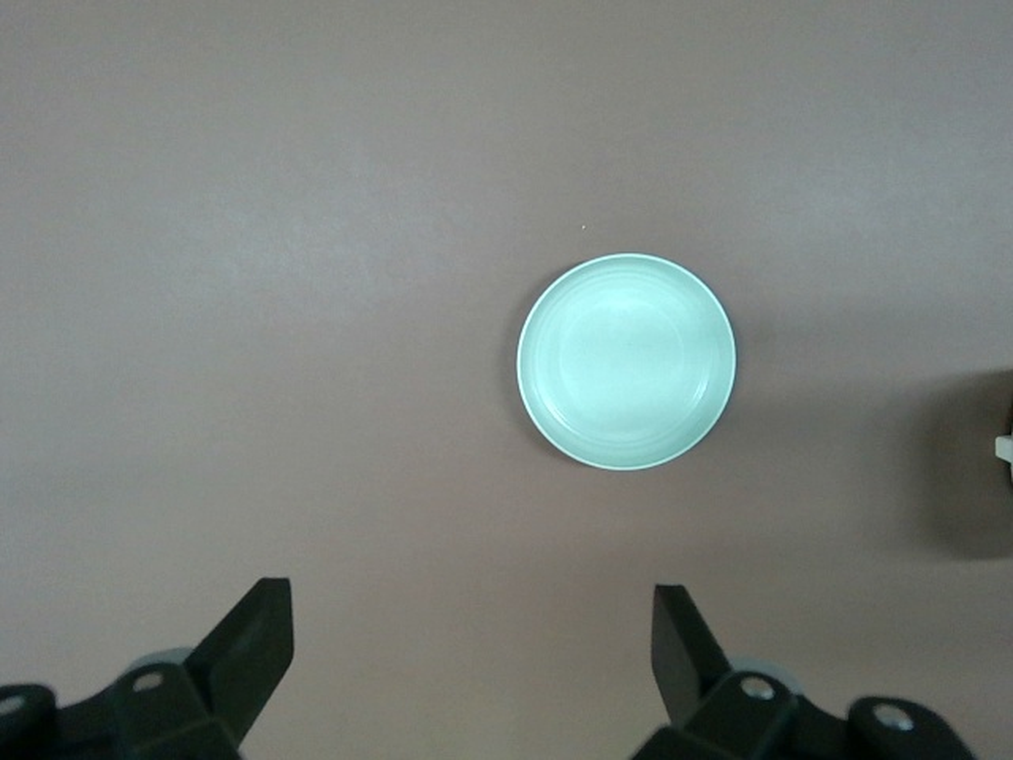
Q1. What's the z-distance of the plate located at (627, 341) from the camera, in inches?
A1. 20.9 in

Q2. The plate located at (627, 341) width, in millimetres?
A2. 182 mm

